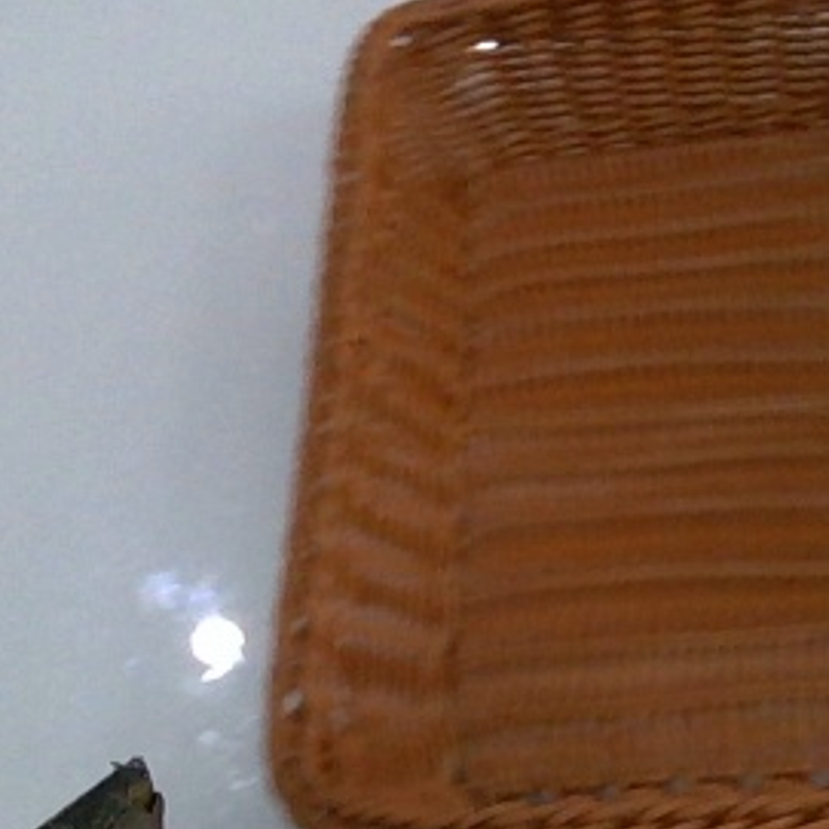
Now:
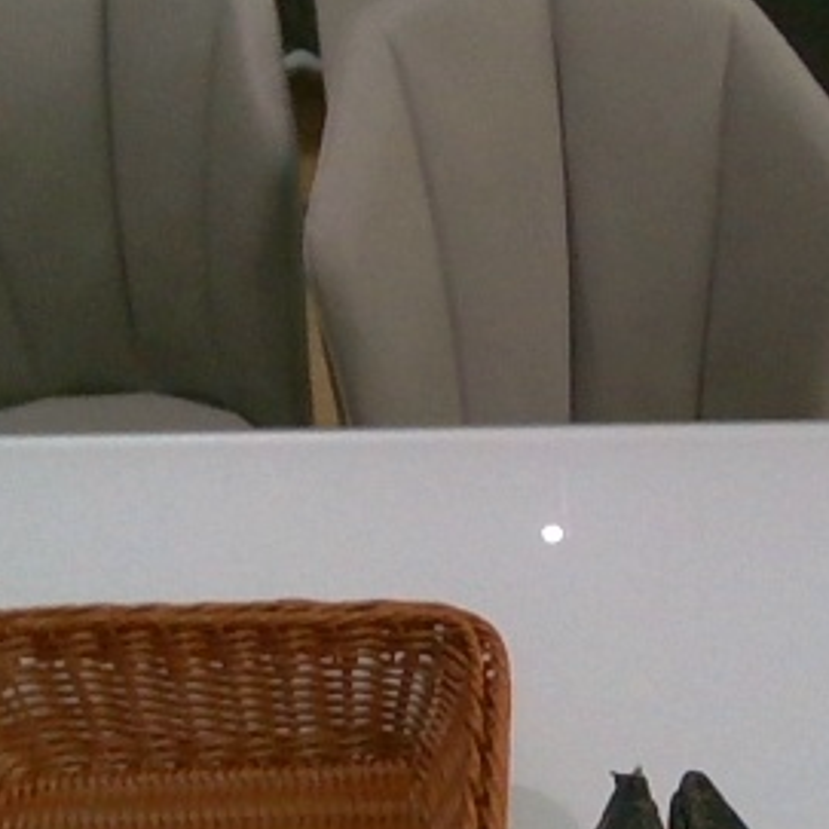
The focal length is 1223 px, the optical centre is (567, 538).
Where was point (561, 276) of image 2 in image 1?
out of view
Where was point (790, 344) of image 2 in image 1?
out of view
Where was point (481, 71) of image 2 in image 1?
out of view
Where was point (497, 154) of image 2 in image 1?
out of view
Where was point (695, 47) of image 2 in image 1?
out of view
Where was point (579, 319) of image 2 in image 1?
out of view
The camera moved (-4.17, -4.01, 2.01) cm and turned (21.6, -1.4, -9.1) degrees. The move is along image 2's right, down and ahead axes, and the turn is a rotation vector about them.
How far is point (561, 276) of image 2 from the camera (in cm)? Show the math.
In image 1: out of view, so can't triangulate
Estimated depth: about 97.6 cm
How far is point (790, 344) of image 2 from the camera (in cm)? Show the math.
In image 1: out of view, so can't triangulate
Estimated depth: about 95.4 cm
